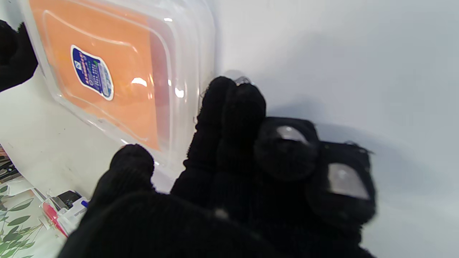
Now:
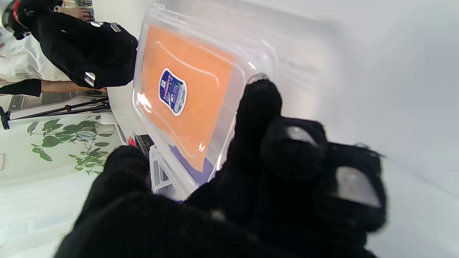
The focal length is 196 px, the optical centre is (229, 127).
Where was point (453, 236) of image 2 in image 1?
[394, 198]
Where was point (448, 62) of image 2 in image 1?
[330, 10]
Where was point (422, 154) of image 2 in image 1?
[339, 122]
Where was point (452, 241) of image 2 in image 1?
[394, 203]
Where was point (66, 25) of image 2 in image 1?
out of view
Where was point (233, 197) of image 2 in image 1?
on the gripper
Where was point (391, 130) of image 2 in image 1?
[301, 105]
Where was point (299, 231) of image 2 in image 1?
on the gripper
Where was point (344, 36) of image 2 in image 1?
[220, 9]
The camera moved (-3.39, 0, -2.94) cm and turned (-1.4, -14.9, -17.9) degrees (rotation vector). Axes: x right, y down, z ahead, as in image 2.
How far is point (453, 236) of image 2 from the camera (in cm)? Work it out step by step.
Match in image 1: (394, 198)
Lens distortion: too large to triangulate
Depth by eye ≈ 10.4 cm
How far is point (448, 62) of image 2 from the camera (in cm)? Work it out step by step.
Match in image 1: (330, 10)
Lens distortion: too large to triangulate
Depth by eye ≈ 9.2 cm
